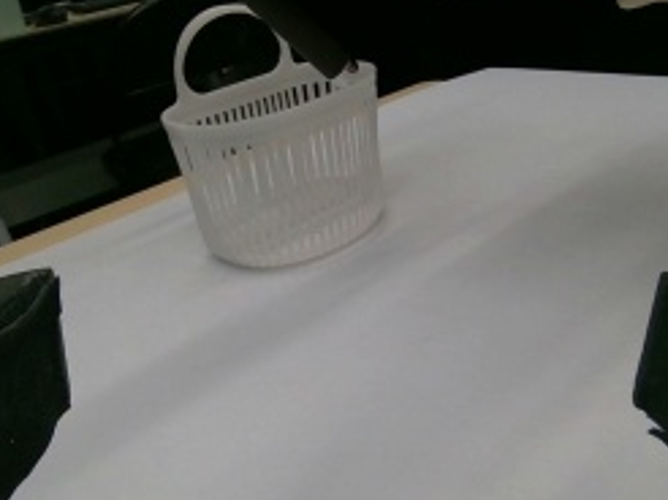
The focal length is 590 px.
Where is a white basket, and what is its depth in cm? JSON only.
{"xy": [275, 134], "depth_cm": 31.4}
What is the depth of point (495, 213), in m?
0.385
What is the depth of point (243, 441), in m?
0.241
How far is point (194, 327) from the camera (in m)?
0.321
